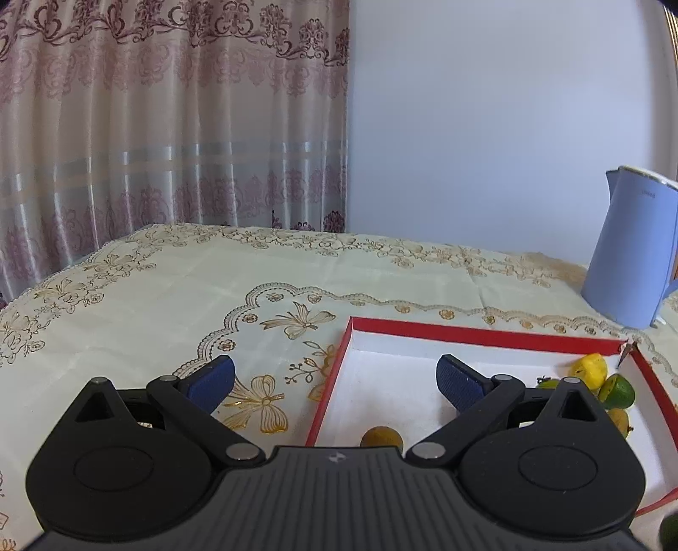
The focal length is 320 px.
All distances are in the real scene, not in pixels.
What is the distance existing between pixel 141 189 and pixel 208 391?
819 millimetres

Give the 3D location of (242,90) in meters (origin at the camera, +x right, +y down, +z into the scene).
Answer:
(-0.277, -0.564, 0.782)

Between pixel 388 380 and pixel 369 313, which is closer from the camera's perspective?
pixel 388 380

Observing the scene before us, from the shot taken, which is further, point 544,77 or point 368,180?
point 368,180

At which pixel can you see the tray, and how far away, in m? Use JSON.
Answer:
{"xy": [466, 335], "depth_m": 0.264}

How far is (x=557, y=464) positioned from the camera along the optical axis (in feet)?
0.151

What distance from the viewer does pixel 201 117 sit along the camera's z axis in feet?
2.529

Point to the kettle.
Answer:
[632,254]

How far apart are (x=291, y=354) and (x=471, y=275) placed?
0.305 m

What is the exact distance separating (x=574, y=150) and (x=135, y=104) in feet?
4.360

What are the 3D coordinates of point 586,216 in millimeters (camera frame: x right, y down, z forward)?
(868, -225, 832)

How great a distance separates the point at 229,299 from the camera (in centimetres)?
36.1

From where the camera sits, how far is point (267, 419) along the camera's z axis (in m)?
0.209

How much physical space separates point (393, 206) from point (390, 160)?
183 mm

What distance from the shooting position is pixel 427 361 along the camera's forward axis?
26.9cm

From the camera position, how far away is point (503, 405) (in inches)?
2.92

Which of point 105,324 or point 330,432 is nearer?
point 330,432

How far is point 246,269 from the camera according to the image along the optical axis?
43.9 cm

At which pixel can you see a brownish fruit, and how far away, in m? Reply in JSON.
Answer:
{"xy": [382, 437], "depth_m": 0.172}

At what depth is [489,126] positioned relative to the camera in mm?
908
